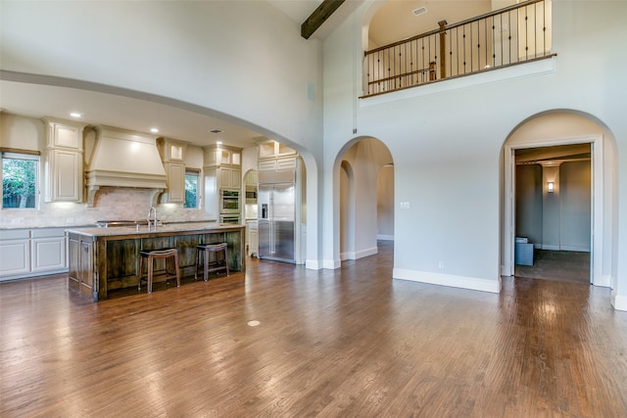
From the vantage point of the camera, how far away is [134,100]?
4922mm

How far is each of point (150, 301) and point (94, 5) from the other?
3.64 meters

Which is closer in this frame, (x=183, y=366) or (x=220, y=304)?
(x=183, y=366)

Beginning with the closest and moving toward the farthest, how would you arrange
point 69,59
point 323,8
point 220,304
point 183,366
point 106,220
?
point 183,366
point 69,59
point 220,304
point 323,8
point 106,220

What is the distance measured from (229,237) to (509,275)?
18.2 ft

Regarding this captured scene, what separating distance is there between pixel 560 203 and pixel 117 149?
1137cm

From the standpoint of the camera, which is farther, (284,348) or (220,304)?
(220,304)

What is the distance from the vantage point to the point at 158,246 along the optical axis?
5.36 meters

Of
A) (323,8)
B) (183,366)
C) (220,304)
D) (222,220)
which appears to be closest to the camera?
(183,366)

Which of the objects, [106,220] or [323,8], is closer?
[323,8]

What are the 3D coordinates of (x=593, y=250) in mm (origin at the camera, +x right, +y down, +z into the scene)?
(4668, 687, 5047)

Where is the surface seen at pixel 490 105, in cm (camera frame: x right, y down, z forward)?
(275, -162, 471)

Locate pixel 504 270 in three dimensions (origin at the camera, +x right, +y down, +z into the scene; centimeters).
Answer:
(366, 119, 581)

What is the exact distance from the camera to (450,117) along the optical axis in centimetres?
504

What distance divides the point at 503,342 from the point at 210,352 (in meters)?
2.81

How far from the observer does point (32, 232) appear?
5730 millimetres

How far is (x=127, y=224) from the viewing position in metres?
7.08

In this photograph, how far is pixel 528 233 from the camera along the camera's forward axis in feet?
28.7

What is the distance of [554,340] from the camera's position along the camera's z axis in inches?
117

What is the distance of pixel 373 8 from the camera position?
5934 millimetres

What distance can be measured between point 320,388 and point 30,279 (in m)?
6.29

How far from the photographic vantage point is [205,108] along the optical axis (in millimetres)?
4203

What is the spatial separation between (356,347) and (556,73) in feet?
15.1
